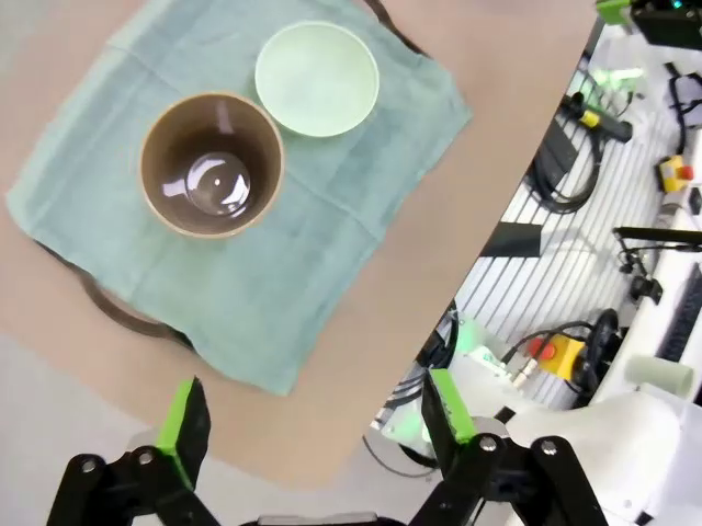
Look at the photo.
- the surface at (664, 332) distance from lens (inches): 29.3
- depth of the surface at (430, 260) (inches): 17.6
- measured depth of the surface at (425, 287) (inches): 17.7
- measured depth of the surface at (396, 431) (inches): 24.1
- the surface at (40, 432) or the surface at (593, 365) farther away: surface at (40, 432)
